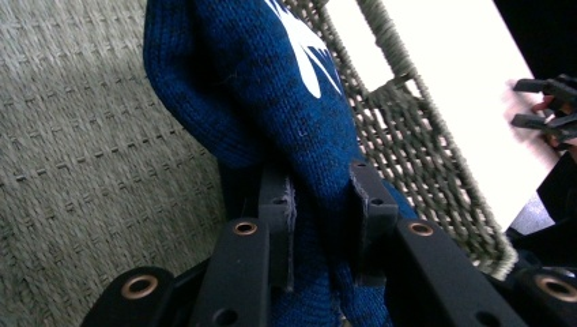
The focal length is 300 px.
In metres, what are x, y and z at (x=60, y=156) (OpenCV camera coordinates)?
(-0.147, -0.004, 0.189)

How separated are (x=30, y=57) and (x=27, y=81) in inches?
0.67

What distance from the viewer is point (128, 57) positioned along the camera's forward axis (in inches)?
8.82

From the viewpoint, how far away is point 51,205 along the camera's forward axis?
0.18m

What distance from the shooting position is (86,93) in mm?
205

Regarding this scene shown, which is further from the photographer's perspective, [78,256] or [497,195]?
[497,195]

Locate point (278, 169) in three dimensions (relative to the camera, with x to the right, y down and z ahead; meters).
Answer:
(-0.003, 0.002, 0.095)

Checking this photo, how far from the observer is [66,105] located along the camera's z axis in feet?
0.65

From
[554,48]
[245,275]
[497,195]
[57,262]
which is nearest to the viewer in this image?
[245,275]

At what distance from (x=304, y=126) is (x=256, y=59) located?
0.075ft

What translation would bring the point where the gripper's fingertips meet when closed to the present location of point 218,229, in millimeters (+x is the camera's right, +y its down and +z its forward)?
(-63, 44, 112)

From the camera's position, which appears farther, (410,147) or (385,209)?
(410,147)

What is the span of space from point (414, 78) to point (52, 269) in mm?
259

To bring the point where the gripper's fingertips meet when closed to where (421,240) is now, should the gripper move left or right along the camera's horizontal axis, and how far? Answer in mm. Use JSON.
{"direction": "right", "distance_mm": 20}

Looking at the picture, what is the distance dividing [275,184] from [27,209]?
0.18 m

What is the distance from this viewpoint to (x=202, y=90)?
0.09 meters

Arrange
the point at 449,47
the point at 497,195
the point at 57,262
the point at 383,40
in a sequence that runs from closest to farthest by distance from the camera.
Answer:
1. the point at 57,262
2. the point at 383,40
3. the point at 497,195
4. the point at 449,47

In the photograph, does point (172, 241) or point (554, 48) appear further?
point (554, 48)

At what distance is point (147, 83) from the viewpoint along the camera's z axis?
226 millimetres

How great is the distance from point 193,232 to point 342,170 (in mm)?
159

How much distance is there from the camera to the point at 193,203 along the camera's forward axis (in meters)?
0.22

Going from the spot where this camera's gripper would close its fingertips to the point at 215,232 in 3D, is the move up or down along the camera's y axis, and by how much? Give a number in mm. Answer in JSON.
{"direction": "down", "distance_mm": 46}

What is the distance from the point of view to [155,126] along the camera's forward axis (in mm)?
221

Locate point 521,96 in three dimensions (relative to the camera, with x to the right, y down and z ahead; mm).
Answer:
(431, -123, 536)

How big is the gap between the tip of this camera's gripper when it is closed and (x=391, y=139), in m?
0.15

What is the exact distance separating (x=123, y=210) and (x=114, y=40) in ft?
0.43

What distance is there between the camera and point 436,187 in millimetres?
218
